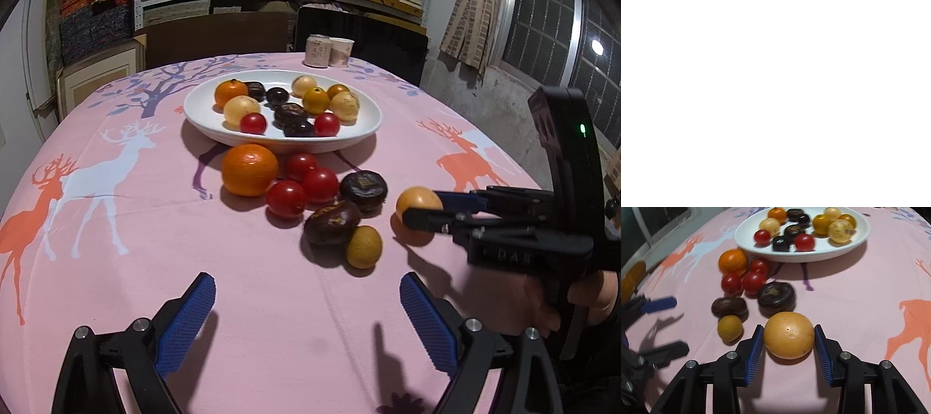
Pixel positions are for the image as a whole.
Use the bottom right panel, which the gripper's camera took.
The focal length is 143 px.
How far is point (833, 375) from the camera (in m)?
0.064
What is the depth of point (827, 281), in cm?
18.0
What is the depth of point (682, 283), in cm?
22.8
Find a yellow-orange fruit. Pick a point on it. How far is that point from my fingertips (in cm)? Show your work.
Where the fingertips would meet: at (790, 332), depth ≈ 12.9 cm
Yellow-orange fruit: at (789, 335), depth ≈ 10.6 cm
Forward = object depth - fingertip depth = 10.6 - 12.9 = -2.3 cm
Right of the fingertips ≈ -0.1 cm
Down from the fingertips ≈ -0.4 cm
Straight-line distance = √(forward² + right² + down²) = √((-2.3)² + (-0.1)² + (-0.4)²) = 2.3 cm
